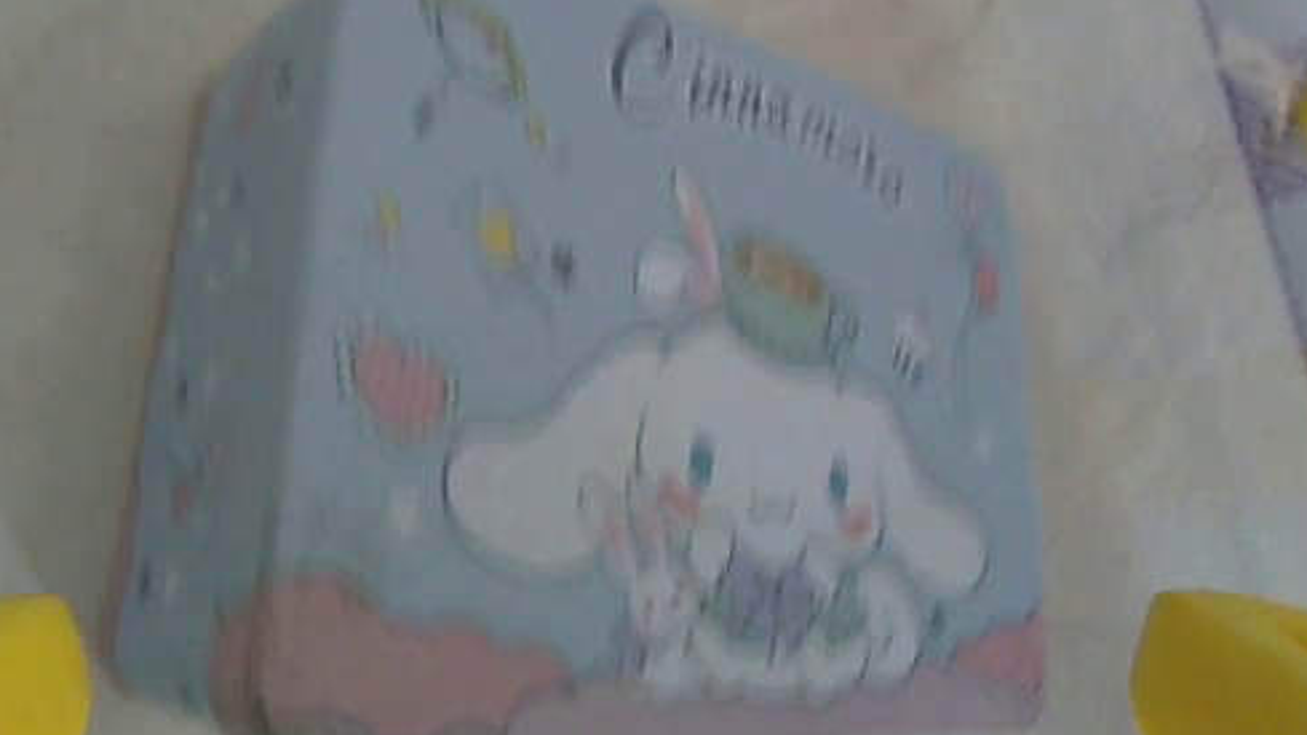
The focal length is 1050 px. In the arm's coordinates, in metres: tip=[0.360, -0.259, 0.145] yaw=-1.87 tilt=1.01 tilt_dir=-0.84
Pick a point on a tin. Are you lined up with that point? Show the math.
Tin: at (589, 386)
Where the gripper would land if lowered vertically: (347, 652)
Offset right in the picture ~ 0.036 m
Offset up in the picture ~ 0.038 m
Picture right, in the arm's axes = (cos(yaw), sin(yaw)) = (cos(-1.87), sin(-1.87)) = (-0.295, -0.956)
Picture up, in the arm's axes = (-sin(yaw), cos(yaw)) = (0.956, -0.295)
Move = offset right * picture right + offset up * picture up = 0.036 * (-0.295, -0.956) + 0.038 * (0.956, -0.295) = (0.026, -0.046) m
Goal = tip + move = (0.360, -0.259) + (0.026, -0.046) = (0.386, -0.305) m
Distance to move = sqrt(0.026**2 + (-0.046)**2) = 0.053 m
Lined up (within 0.02 m)? 0.053 >= 0.02, so no
